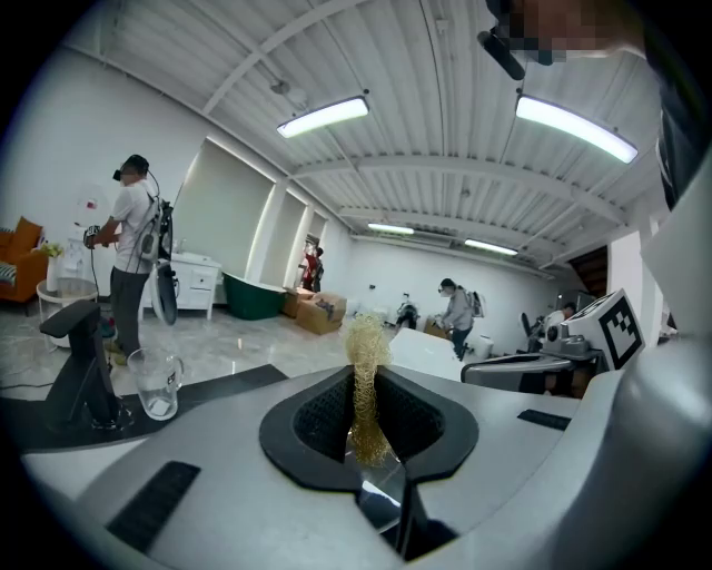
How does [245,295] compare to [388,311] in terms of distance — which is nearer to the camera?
[245,295]

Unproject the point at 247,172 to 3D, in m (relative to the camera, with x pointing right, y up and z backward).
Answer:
(-1.994, 1.954, -2.304)

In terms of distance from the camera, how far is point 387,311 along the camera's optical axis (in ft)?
15.820

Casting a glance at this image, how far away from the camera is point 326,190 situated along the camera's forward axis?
3.638 m

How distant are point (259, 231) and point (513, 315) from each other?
6363 millimetres

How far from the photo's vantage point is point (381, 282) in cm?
490.2

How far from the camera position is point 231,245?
247.8 cm

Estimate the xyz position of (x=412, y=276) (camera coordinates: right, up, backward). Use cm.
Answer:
(142.0, 19.1, -461.6)

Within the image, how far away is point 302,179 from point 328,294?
96.32 inches

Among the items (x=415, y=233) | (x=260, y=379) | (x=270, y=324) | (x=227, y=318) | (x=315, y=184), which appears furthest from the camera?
(x=415, y=233)

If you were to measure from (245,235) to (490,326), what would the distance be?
6.064 meters

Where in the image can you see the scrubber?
(365, 356)

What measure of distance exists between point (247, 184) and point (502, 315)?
6.490m

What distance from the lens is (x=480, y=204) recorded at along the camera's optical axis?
2.471m

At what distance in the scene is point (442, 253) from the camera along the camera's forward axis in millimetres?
4372

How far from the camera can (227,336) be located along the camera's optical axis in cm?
165.0

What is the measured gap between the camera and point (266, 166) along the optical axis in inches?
99.45

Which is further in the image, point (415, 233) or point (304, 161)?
point (415, 233)
